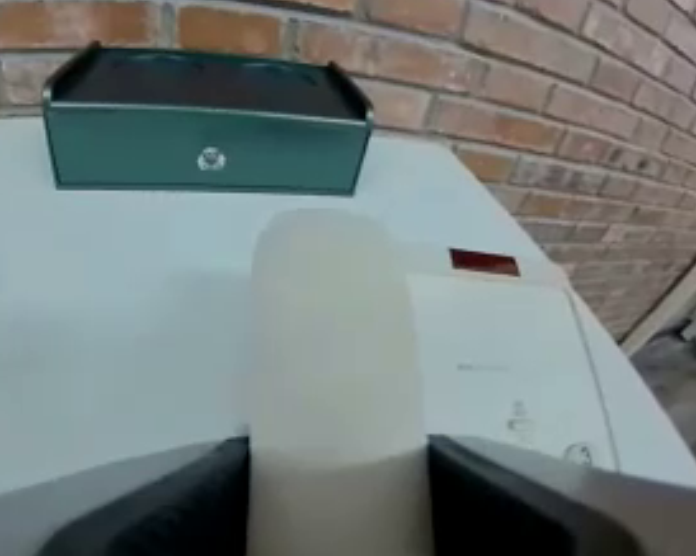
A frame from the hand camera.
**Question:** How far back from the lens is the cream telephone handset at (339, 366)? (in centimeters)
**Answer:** 9.4 cm

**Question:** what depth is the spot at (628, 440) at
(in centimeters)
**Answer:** 20.9 cm

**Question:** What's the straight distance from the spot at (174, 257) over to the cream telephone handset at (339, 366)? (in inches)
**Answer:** 7.2 in

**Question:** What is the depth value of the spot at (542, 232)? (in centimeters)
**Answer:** 70.6 cm

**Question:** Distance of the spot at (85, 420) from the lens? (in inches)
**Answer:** 6.1 in

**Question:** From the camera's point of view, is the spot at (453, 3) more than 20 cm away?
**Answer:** yes

